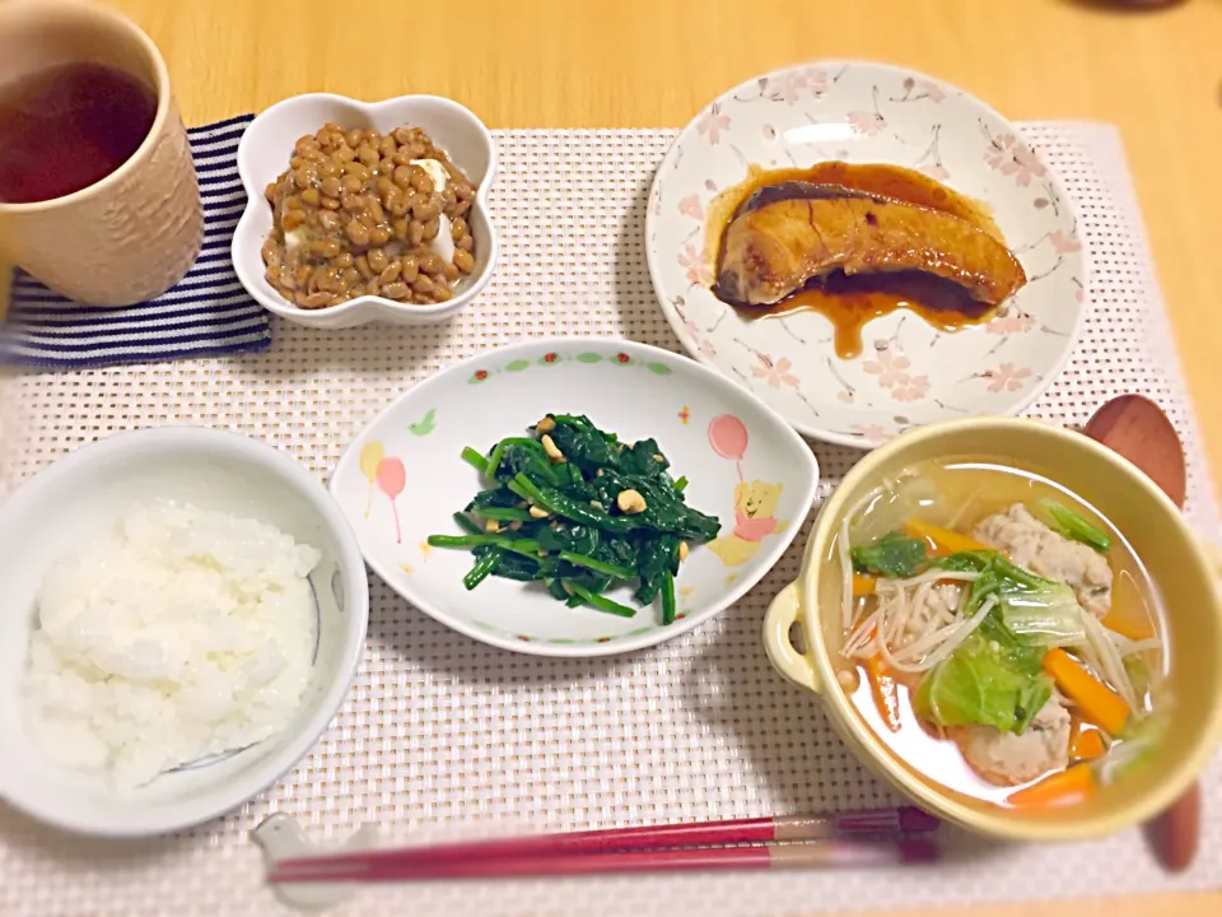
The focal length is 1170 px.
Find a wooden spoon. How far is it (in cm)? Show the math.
Pixel: (1169, 471)
Opposite edges: (1138, 395), (1184, 869)
Apparent span = sqrt((1184 - 1138)^2 + (869 - 395)^2) = 476 px
Real span: about 17.6 cm
Depth = focal length * real span / apparent span = 1170 * 17.6 / 476 = 43.3 cm
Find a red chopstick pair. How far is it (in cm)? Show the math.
Pixel: (651, 852)
Opposite edges: (269, 878), (936, 827)
Apparent span = sqrt((936 - 269)^2 + (878 - 827)^2) = 669 px
Real span: about 21.6 cm
Depth = focal length * real span / apparent span = 1170 * 21.6 / 669 = 37.8 cm
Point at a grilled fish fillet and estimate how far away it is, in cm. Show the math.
Pixel: (854, 243)
Opposite edges: (724, 238), (1012, 254)
Apparent span = sqrt((1012 - 724)^2 + (254 - 238)^2) = 288 px
Real span: about 11.5 cm
Depth = focal length * real span / apparent span = 1170 * 11.5 / 288 = 46.7 cm
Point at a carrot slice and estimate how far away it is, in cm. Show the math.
Pixel: (1087, 692)
Opposite edges: (1046, 653), (1123, 726)
Apparent span = sqrt((1123 - 1046)^2 + (726 - 653)^2) = 106 px
Real span: about 3.4 cm
Depth = focal length * real span / apparent span = 1170 * 3.4 / 106 = 37.5 cm
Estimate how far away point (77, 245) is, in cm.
39.1
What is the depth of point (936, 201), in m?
0.496
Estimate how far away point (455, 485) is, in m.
0.424
